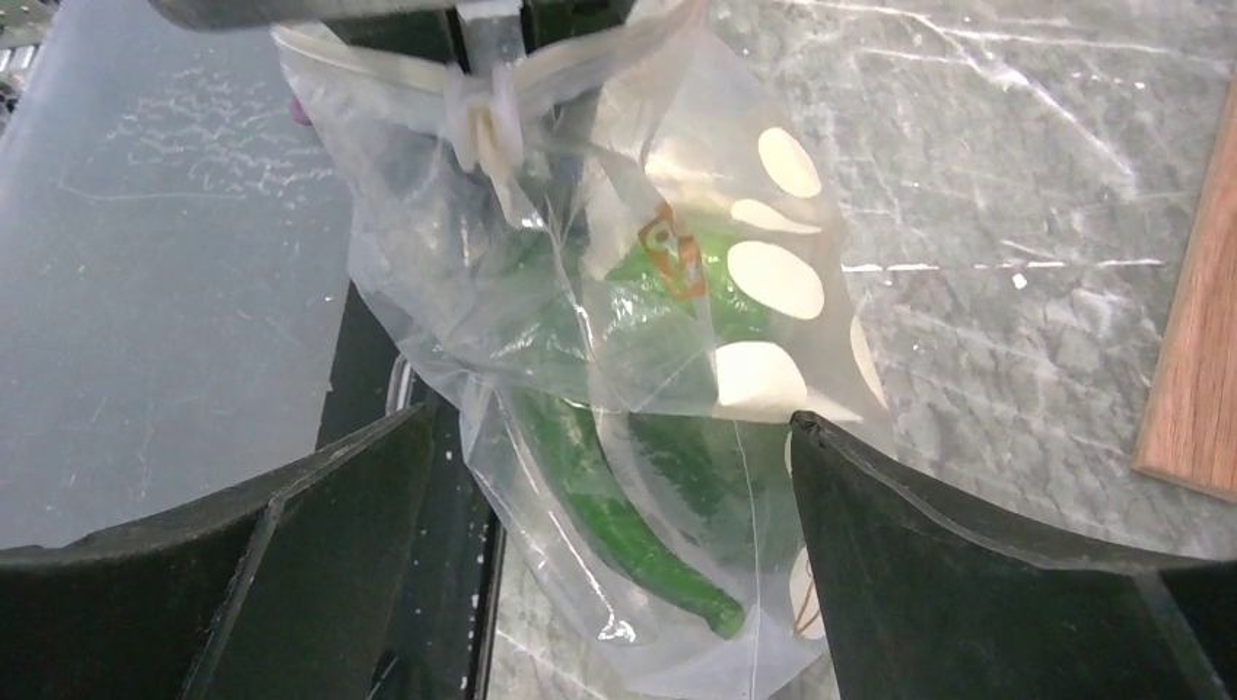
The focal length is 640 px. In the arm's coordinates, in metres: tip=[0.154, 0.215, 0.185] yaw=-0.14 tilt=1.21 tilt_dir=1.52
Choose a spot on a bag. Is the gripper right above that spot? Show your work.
Bag: at (594, 269)
Spot straight below the gripper: (605, 426)
Gap right in the image ≈ 0.004 m
Gap up in the image ≈ 0.030 m
Image right, in the arm's axes = (cos(yaw), sin(yaw)) = (cos(-0.14), sin(-0.14)) = (0.990, -0.140)
Image up, in the arm's axes = (-sin(yaw), cos(yaw)) = (0.140, 0.990)
Move = gap right × image right + gap up × image up = 0.004 × (0.990, -0.140) + 0.030 × (0.140, 0.990) = (0.008, 0.029) m
Target = tip + move = (0.154, 0.215) + (0.008, 0.029) = (0.162, 0.244) m
Length of the move = √(0.008² + 0.029²) = 0.030 m
Lined up (within 0.02 m)? 0.030 ≥ 0.02, so no
